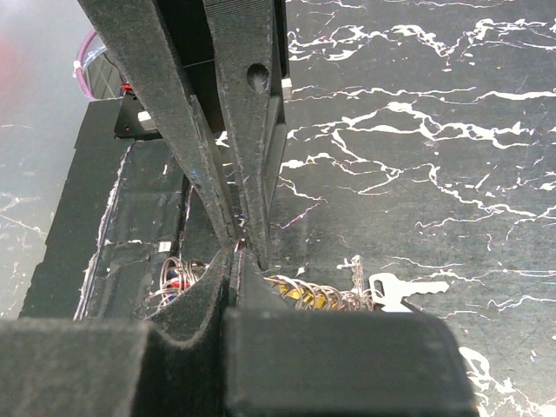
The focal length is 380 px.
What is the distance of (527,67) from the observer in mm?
355

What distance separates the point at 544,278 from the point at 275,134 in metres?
0.21

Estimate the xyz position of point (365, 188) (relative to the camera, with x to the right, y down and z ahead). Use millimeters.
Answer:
(70, -16, 311)

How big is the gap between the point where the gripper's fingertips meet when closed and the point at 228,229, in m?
0.01

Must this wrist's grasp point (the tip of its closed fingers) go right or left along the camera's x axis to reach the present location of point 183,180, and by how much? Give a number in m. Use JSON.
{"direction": "left", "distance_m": 0.068}

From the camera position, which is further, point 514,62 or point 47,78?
point 47,78

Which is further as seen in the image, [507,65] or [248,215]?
[507,65]

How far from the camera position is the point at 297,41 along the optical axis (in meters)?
0.41

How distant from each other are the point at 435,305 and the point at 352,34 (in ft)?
0.94

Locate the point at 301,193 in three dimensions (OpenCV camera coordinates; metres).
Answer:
(0.018, -0.013, 0.316)

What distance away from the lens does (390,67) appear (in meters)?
0.37

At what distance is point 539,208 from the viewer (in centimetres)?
28.8

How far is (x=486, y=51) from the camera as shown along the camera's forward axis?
370mm

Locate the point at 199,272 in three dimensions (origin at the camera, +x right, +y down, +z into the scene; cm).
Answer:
(-6.2, 5.0, 29.1)

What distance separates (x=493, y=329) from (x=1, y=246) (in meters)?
0.40

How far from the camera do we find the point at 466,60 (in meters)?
0.37

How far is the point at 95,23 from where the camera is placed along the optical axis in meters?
0.11

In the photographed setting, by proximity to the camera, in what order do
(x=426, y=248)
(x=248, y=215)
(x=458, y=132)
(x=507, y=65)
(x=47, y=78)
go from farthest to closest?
(x=47, y=78) > (x=507, y=65) > (x=458, y=132) > (x=426, y=248) > (x=248, y=215)

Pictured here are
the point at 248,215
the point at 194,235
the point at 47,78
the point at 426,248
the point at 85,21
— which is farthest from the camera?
the point at 85,21

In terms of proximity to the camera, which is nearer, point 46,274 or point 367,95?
point 46,274

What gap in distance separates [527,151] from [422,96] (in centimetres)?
9.6

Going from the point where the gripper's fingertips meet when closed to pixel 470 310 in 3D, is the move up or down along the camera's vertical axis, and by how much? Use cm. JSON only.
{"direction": "down", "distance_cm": 4.9}

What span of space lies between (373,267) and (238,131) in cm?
17.8

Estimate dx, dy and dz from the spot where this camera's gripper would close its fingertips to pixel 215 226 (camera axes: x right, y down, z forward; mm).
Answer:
(-8, -12, 5)

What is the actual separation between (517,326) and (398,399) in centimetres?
27.1

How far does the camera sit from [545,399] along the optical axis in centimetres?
23.0

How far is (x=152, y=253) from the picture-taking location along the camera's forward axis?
0.31m
